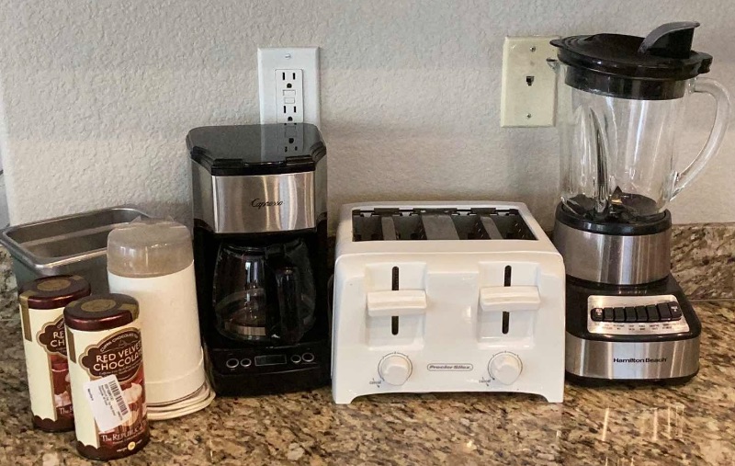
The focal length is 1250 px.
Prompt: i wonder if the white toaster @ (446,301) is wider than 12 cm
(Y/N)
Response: Y

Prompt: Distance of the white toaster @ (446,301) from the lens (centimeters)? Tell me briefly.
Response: From the viewpoint of this photo, the white toaster @ (446,301) is 143.7 cm away.

